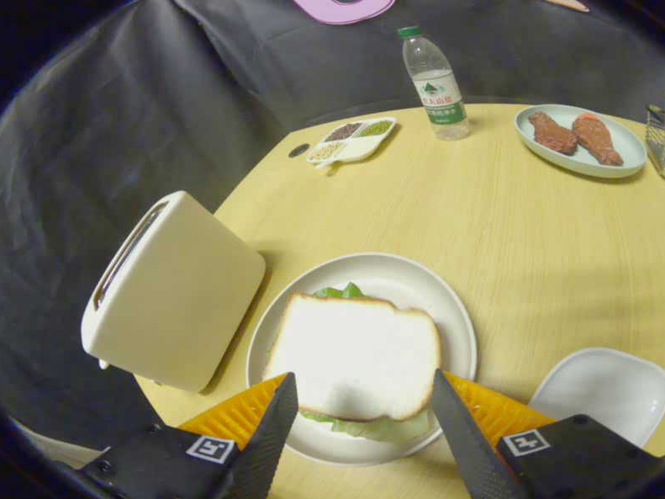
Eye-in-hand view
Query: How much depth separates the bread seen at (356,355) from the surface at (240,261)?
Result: It's 11.7cm farther away.
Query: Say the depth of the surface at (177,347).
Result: The depth is 24.7cm.
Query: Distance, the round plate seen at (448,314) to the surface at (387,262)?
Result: About 8.2cm.
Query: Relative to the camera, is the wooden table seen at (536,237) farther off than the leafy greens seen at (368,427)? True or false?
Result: True
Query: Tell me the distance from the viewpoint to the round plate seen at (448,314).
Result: 20.3cm, roughly.
